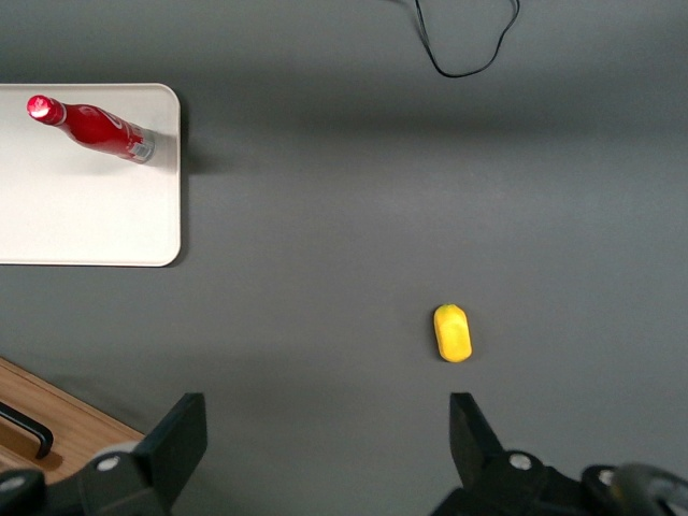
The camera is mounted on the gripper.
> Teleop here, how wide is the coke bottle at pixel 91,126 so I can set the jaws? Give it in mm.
My estimate is 49 mm.
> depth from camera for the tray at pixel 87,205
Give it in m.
Depth: 0.618 m.
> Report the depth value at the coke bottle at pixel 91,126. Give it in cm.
The camera is 48.0 cm from the coke bottle at pixel 91,126.
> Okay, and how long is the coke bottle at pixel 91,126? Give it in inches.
That's around 6.8 in.
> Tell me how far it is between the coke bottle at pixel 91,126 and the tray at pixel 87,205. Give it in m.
My estimate is 0.182 m.
